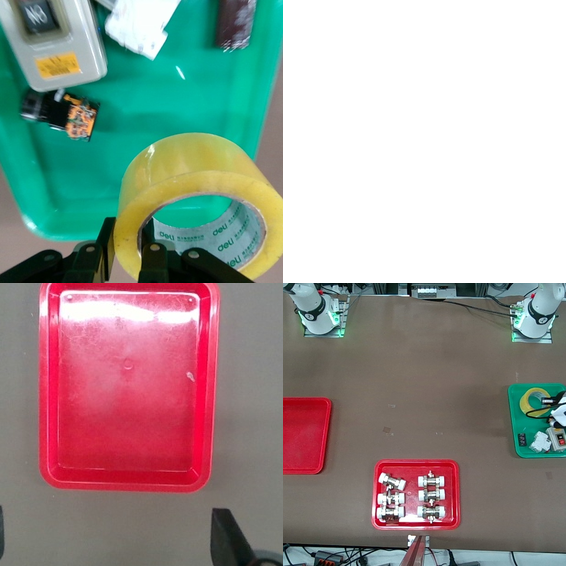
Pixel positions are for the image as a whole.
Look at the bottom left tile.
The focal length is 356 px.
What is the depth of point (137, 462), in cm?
57.5
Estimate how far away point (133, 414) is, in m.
0.567
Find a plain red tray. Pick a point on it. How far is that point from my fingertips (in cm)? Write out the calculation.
Where the fingertips would meet: pixel (110, 516), depth ≈ 16.4 cm
Plain red tray: pixel (127, 380), depth ≈ 56.2 cm
Forward = object depth - fingertip depth = 56.2 - 16.4 = 39.8 cm
Right of the fingertips ≈ 0.1 cm
Down from the fingertips ≈ -7.0 cm
Distance = √(forward² + right² + down²) = √(39.8² + 0.1² + (-7.0)²) = 40.4 cm
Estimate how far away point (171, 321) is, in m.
0.551
